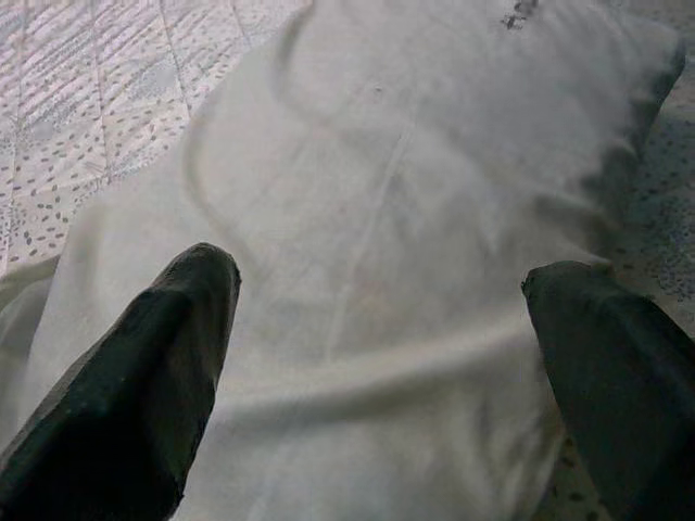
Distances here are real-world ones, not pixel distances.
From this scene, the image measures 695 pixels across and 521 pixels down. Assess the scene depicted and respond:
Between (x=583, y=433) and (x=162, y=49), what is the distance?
64.6 cm

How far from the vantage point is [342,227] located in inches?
8.54

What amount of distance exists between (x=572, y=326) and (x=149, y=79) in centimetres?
59.2

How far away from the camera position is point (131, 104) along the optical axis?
1.711 ft

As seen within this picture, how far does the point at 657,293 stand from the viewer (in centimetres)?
36.7

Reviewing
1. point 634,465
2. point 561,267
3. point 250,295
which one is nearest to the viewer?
point 634,465

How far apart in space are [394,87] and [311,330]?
0.164 metres

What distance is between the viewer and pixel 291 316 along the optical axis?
0.646 ft

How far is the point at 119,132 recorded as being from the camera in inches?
19.68

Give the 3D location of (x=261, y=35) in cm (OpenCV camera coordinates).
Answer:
(-11.8, -29.0, 57.6)

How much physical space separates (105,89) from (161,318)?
0.585m

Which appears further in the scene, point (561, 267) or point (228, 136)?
point (228, 136)

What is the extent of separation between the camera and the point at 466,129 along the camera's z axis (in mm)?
252

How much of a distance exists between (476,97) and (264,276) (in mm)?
170

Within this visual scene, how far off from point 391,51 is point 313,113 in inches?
3.14

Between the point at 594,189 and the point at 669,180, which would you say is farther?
the point at 669,180

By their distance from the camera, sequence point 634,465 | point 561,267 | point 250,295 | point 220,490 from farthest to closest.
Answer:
point 250,295, point 220,490, point 561,267, point 634,465

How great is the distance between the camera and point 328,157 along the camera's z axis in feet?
0.792

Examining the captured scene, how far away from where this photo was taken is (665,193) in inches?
16.40

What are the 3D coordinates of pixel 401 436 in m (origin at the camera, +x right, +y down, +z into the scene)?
(0.020, 0.072, 0.175)

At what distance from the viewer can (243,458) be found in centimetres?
17.3

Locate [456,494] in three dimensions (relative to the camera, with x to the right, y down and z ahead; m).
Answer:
(0.041, 0.092, 0.169)

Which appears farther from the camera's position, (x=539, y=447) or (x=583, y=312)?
(x=539, y=447)
